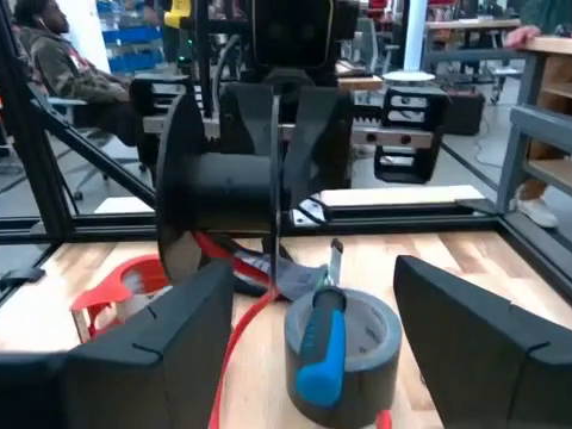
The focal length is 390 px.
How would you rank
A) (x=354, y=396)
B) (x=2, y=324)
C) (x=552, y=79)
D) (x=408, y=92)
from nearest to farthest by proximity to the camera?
(x=408, y=92), (x=354, y=396), (x=2, y=324), (x=552, y=79)

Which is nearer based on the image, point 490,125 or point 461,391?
point 461,391

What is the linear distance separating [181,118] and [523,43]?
6.387 ft

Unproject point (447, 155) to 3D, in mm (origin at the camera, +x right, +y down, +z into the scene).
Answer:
(1373, -503, 3301)

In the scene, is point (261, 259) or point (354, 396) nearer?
point (354, 396)

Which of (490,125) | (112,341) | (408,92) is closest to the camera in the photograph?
(112,341)

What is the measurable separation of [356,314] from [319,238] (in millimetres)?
252

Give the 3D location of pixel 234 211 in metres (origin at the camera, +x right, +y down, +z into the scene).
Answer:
(-0.018, -0.001, 0.130)

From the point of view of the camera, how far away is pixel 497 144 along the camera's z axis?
3.509 meters

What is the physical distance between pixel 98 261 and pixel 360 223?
422 mm

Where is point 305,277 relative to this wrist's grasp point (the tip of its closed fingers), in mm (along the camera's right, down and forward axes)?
(18, 64, 395)

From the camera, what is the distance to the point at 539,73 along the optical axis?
5.561 ft

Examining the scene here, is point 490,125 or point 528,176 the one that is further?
point 490,125

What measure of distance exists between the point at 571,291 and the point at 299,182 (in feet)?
1.551

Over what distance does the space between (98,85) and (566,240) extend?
295.1cm

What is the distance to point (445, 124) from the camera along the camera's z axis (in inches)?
8.87

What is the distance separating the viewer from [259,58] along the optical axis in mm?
225

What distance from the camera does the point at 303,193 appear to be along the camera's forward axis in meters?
0.175

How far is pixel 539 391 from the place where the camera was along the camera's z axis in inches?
2.23

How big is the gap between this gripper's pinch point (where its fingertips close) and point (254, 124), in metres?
0.112

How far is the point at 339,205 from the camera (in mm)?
724

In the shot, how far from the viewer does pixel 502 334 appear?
2.53 inches

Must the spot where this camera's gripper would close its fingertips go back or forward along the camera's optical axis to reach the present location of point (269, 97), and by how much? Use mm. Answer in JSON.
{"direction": "forward", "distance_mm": 92}

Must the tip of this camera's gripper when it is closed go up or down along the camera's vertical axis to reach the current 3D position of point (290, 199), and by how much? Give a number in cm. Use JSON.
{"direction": "up", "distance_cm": 2.4}

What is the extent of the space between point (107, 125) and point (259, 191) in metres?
2.765

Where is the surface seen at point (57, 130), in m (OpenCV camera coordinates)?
(-0.340, -0.125, 0.561)

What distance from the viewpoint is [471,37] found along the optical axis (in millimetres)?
4380
